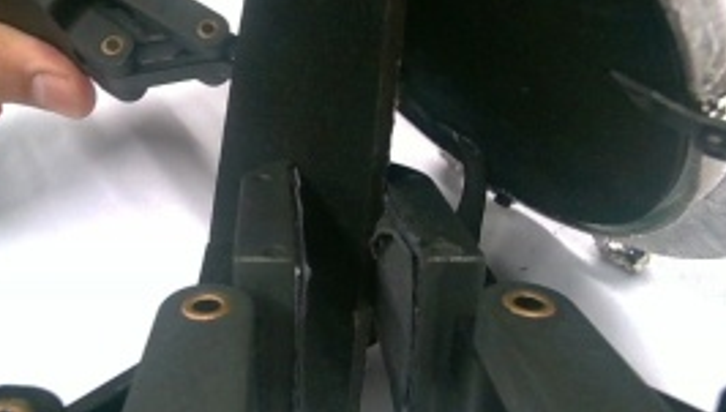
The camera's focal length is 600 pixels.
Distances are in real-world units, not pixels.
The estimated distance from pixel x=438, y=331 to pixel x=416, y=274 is 0.8 cm.
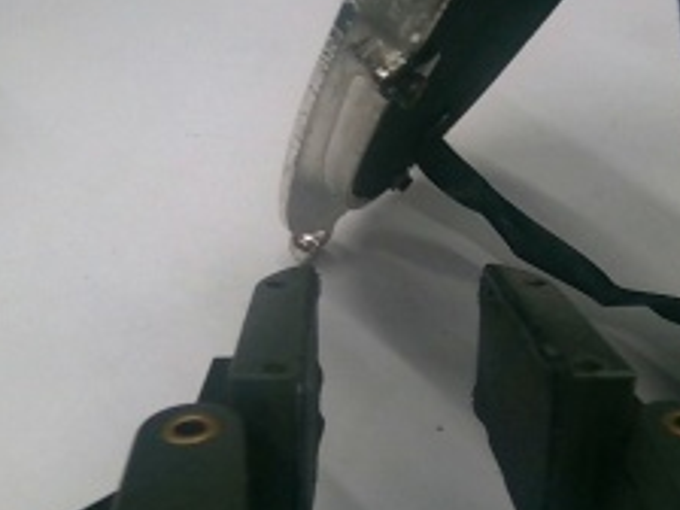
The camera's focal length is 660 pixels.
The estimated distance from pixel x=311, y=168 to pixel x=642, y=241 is 10.3 cm.
